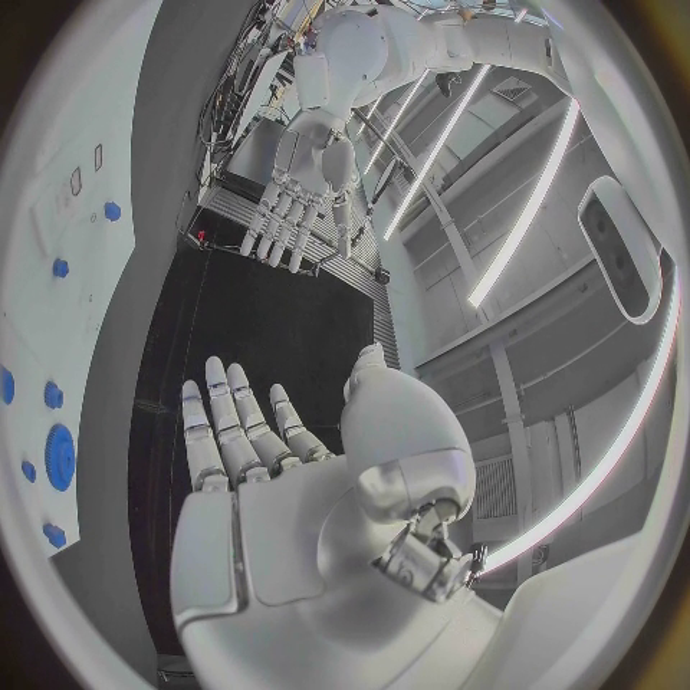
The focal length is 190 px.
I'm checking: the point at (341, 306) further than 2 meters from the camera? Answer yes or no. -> No
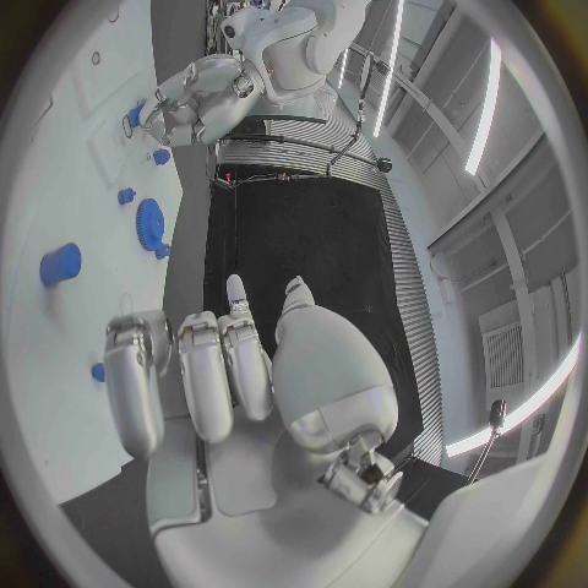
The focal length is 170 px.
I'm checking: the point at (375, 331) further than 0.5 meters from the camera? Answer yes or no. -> Yes
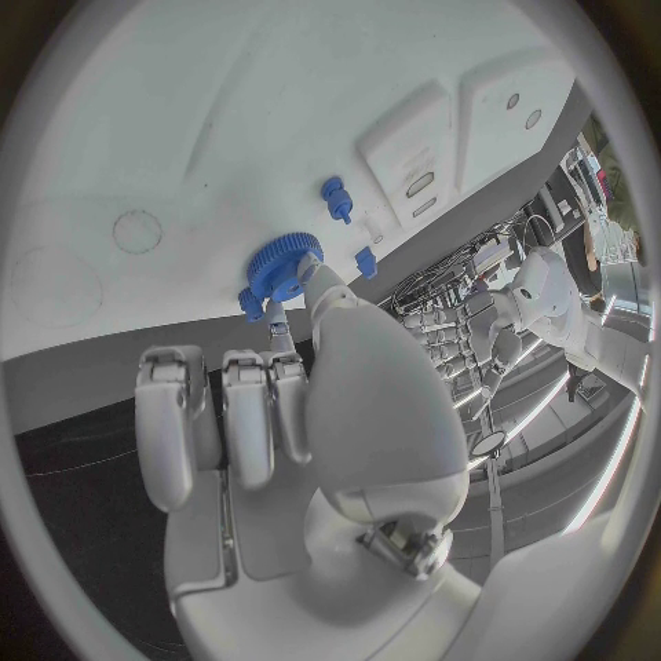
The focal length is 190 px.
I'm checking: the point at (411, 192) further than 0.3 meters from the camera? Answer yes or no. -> No
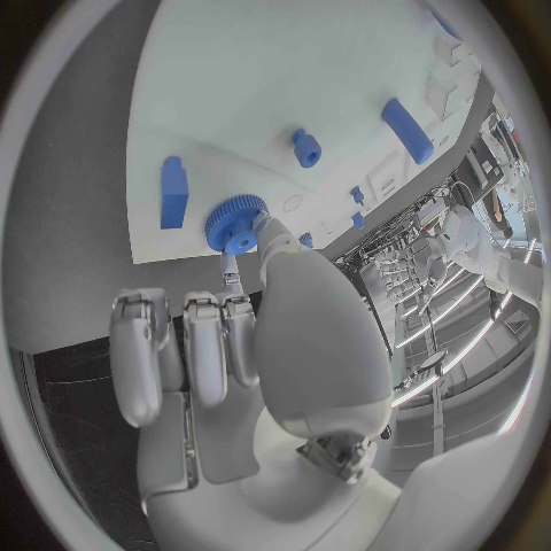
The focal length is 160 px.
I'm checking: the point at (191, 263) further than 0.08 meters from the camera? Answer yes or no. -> Yes
